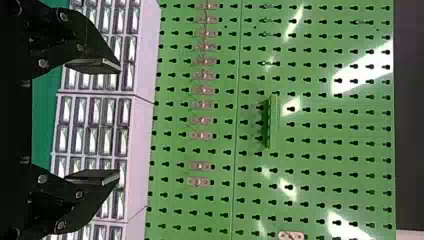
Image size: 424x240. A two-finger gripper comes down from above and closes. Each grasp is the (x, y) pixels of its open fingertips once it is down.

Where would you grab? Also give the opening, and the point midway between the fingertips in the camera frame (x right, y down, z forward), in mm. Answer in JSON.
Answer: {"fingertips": [[264, 123], [280, 124]], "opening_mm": 48, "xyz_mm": [178, 6, 650]}

